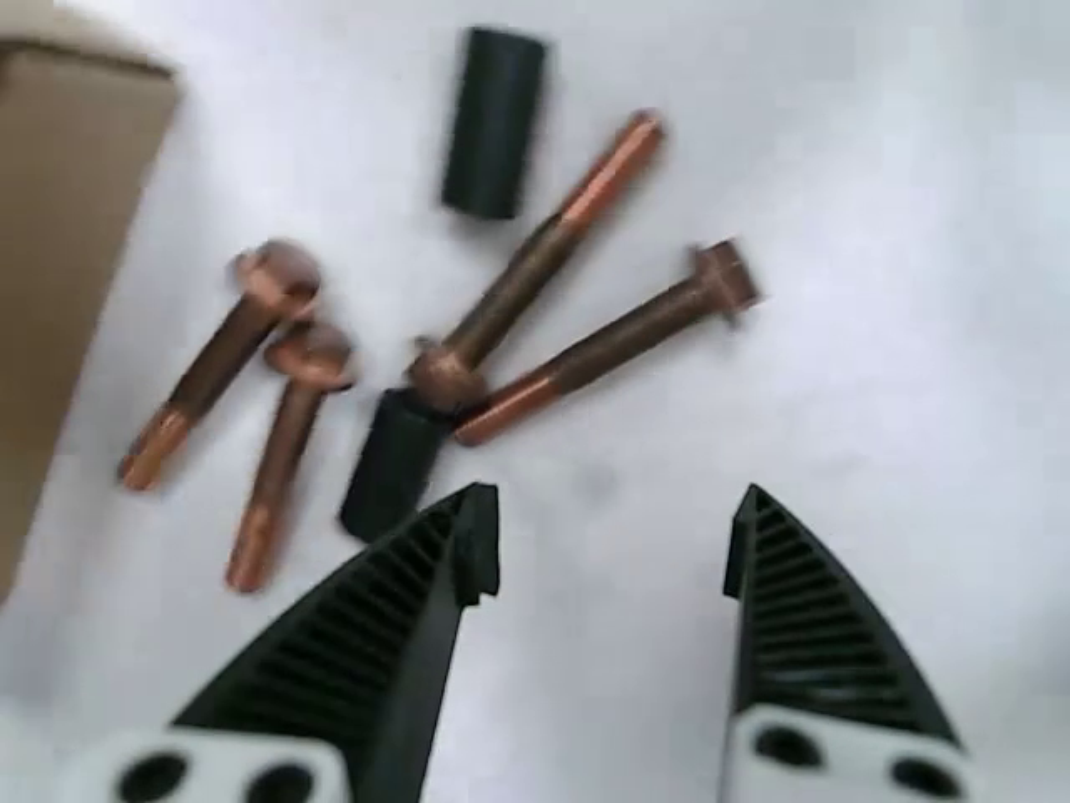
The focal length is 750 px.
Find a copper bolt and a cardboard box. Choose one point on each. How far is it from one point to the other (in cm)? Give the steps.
Copper bolt: pixel (723, 288), depth ~ 15.8 cm
Cardboard box: pixel (87, 104), depth ~ 13.9 cm
Gap in the image plane ~ 12.5 cm
Depth gap = 15.8 - 13.9 = 1.9 cm
Distance = sqrt(gap in the image plane**2 + depth gap**2) = sqrt(12.5**2 + 1.9**2) = 12.6 cm
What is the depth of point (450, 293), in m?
0.176
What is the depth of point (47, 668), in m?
0.216
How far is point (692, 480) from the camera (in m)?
0.186
